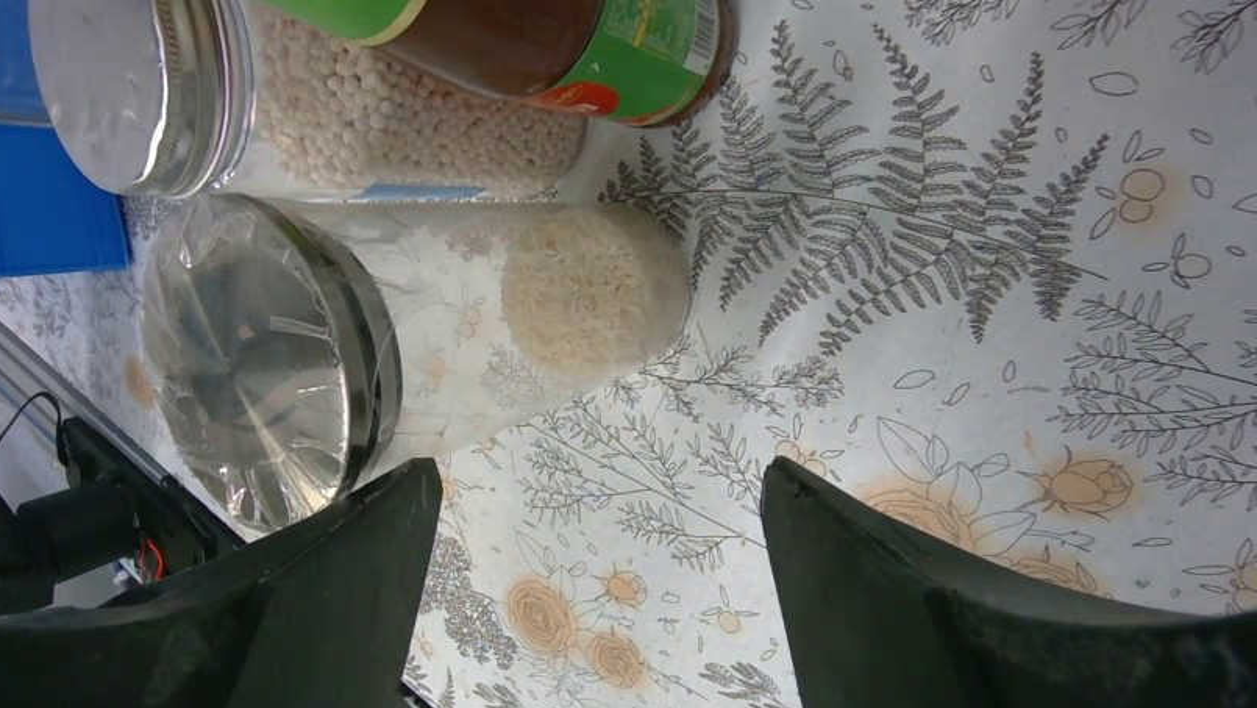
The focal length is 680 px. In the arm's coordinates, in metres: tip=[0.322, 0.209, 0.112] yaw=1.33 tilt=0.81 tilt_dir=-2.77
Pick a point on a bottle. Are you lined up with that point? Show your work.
Bottle: pixel (620, 61)
Going straight down, the gripper lands at: (759, 371)
Gap right in the picture: about -0.019 m
Gap up in the picture: about 0.092 m
Picture right, in the arm's axes = (cos(yaw), sin(yaw)) = (cos(1.33), sin(1.33)) = (0.238, 0.971)
Picture up, in the arm's axes = (-sin(yaw), cos(yaw)) = (-0.971, 0.238)
Move = gap right * picture right + gap up * picture up = -0.019 * (0.238, 0.971) + 0.092 * (-0.971, 0.238) = (-0.094, 0.003) m
New position = tip + move = (0.322, 0.209) + (-0.094, 0.003) = (0.228, 0.212) m
Length of the move = sqrt((-0.094)^2 + 0.003^2) = 0.094 m
Lined up (within 0.02 m)? 0.094 >= 0.02, so no
